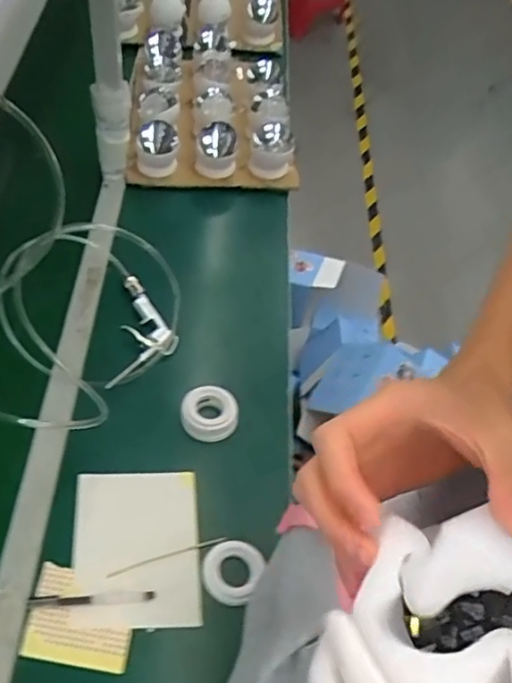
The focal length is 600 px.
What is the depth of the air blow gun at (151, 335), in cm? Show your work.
Edge pixels: (130, 274), (109, 389)
Actual span ≈ 17.3 cm
Span in the image = sqrt((130 - 109)^2 + (389 - 274)^2) = 117 px
Distance = focal length * actual span / span in the image = 600 * 17.3 / 117 = 88.7 cm
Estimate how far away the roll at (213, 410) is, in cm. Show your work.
Edge pixels: (180, 413), (239, 413)
Actual span ≈ 8.0 cm
Span in the image = 239 - 180 = 59 px
Distance = focal length * actual span / span in the image = 600 * 8.0 / 59 = 81.4 cm
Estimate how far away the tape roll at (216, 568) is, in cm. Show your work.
Edge pixels: (233, 539), (233, 606)
Actual span ≈ 7.9 cm
Span in the image = 606 - 539 = 67 px
Distance = focal length * actual span / span in the image = 600 * 7.9 / 67 = 70.7 cm
